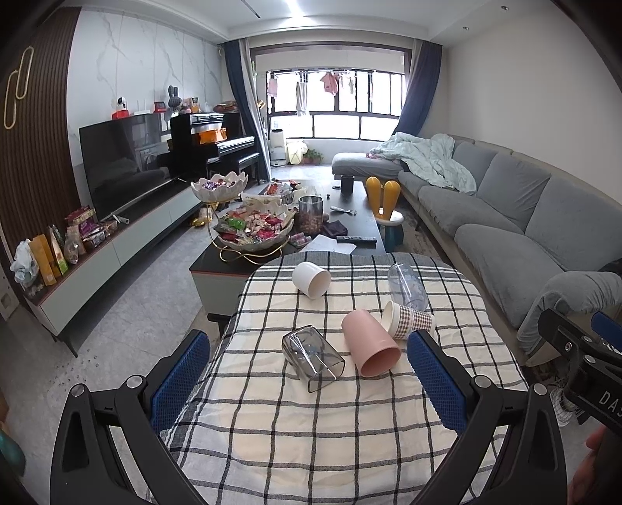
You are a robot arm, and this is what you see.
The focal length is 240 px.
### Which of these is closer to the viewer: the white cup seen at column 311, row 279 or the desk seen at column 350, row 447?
the desk

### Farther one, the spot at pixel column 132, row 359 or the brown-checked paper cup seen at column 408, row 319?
the spot at pixel column 132, row 359

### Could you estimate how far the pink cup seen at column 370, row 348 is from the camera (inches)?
~13.0 inches

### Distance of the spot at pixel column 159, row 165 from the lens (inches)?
~72.1 inches

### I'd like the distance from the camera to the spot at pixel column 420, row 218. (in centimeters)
~187.4 centimeters

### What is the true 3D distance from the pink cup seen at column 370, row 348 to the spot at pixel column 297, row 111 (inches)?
~179.6 inches

